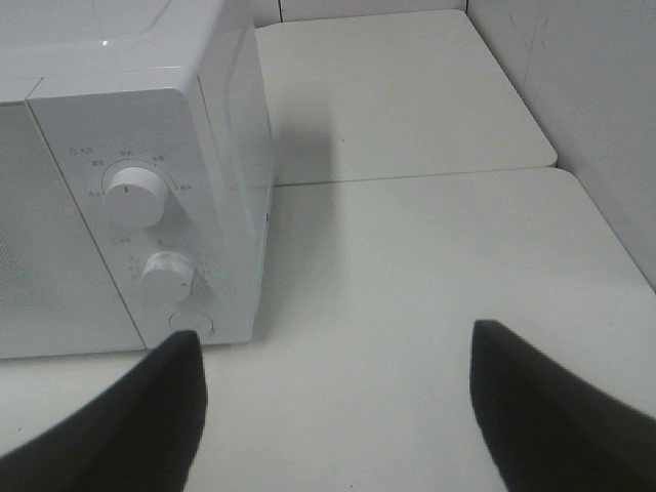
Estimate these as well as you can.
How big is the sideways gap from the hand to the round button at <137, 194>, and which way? 11.5 centimetres left
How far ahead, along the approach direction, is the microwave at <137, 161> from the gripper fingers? 21.6 centimetres
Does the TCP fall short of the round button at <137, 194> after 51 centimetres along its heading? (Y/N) N
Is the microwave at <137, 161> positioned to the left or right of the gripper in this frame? Left
